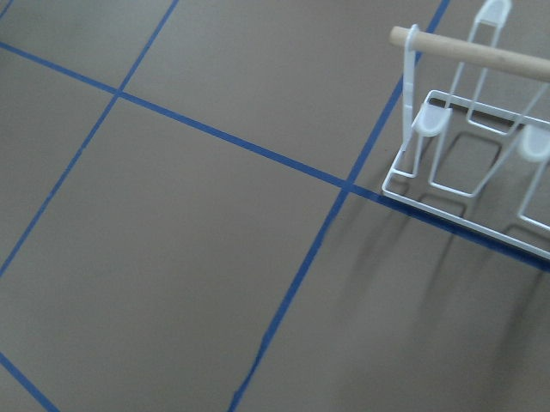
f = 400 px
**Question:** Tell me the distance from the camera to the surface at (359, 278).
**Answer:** 0.414 m.

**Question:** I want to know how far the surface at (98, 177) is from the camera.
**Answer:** 0.567 m.

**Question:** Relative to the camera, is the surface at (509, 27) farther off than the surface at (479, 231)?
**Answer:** Yes.

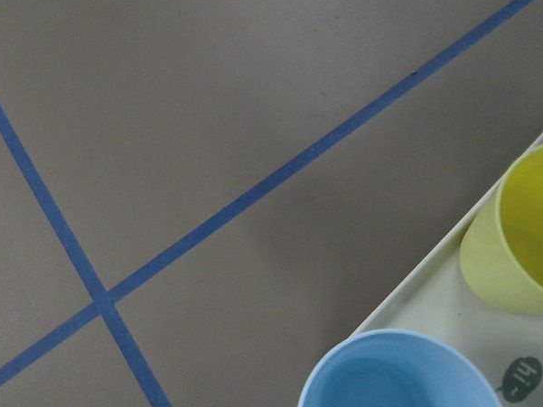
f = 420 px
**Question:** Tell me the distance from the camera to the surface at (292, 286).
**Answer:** 0.259 m.

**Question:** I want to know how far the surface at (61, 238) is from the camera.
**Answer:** 0.284 m.

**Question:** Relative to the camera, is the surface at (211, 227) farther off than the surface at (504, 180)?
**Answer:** Yes.

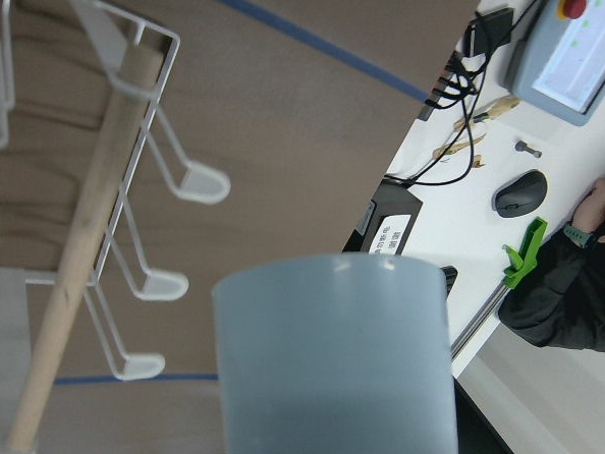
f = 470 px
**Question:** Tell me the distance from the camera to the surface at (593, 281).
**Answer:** 1.038 m.

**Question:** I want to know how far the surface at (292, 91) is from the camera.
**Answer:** 0.411 m.

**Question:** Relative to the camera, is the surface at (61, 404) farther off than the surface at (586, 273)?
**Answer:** No.

